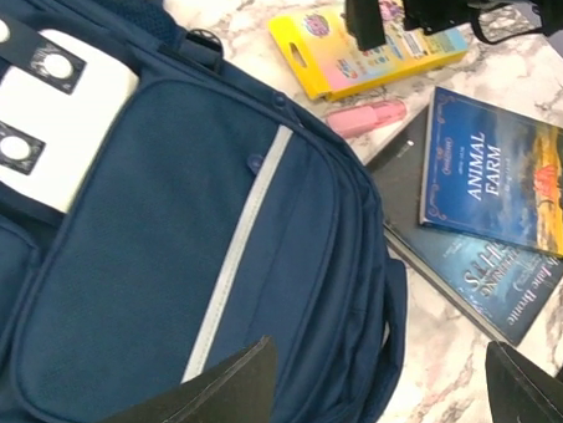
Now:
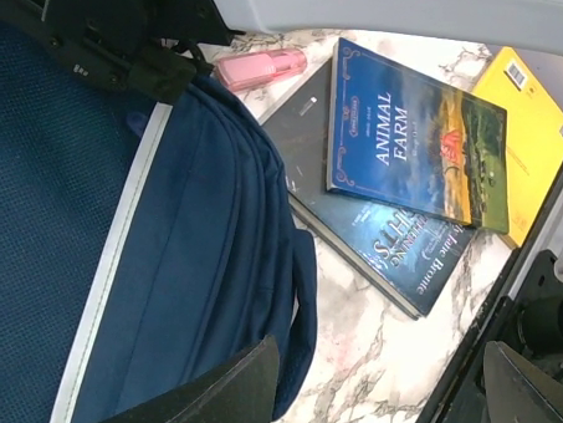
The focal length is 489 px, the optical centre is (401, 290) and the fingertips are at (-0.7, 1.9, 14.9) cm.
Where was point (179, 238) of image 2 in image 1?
[283, 261]
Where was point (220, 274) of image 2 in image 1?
[315, 294]
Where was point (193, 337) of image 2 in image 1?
[289, 349]
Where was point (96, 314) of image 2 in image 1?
[213, 324]
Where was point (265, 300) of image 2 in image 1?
[358, 320]
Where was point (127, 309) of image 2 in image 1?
[237, 322]
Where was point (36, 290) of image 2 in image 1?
[169, 302]
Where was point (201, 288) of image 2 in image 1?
[300, 305]
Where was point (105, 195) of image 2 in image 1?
[226, 224]
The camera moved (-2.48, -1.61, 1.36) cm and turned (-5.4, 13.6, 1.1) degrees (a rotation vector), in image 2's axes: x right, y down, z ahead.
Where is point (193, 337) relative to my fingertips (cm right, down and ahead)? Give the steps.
In image 1: (289, 349)
Lens distortion: small, but the point shifts too little to triangulate reliably
Estimated depth: about 28.4 cm
Right of the camera = (x - centre x) * depth / focal length = (193 - 401) * 28.4 / 489 = -12.1 cm
Down from the camera = (y - centre y) * depth / focal length = (337 - 290) * 28.4 / 489 = 2.7 cm
From the fingertips = (right, down, depth) - fingertips = (-12.1, 2.7, 28.4) - (-0.7, 1.9, 14.9) = (-11.4, 0.8, 13.5) cm
If I closed now, would that point be between the fingertips? no
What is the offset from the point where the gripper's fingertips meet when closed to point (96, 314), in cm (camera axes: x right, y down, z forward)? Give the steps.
In image 1: (213, 324)
Lens distortion: small, but the point shifts too little to triangulate reliably
Estimated depth: about 25.8 cm
Right of the camera: about -16.3 cm
Down from the camera: about 1.2 cm
From the fingertips = (right, down, depth) - fingertips = (-16.3, 1.2, 25.8) - (-0.7, 1.9, 14.9) = (-15.6, -0.7, 10.9) cm
If I closed now, would that point be between the fingertips? no
